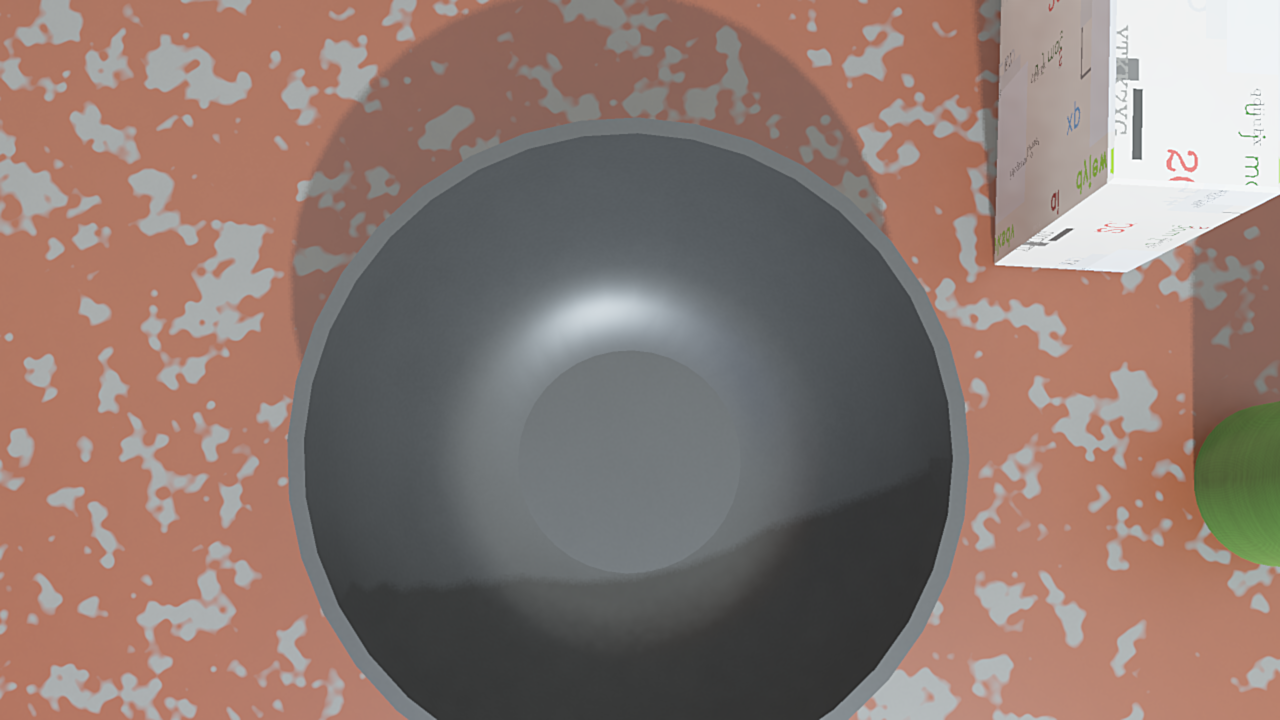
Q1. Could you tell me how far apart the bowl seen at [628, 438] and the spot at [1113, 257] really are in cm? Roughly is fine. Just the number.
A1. 11

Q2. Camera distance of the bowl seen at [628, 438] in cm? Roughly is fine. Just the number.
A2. 29

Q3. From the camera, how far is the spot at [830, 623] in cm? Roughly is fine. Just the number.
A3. 27

